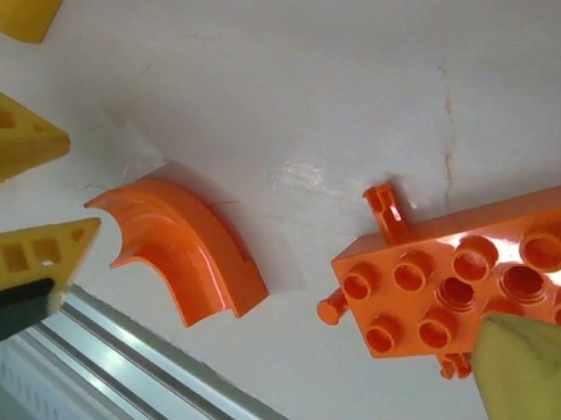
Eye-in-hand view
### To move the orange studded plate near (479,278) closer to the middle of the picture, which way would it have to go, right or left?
left

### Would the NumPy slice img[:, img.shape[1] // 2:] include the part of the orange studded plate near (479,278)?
yes

